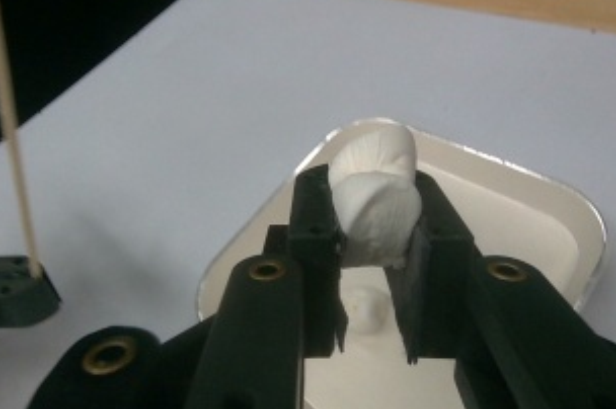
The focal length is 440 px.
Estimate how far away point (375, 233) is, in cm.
8.5
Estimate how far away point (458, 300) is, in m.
0.078
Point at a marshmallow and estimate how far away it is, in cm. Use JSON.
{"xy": [381, 205], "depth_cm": 8.5}
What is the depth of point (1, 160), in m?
0.395
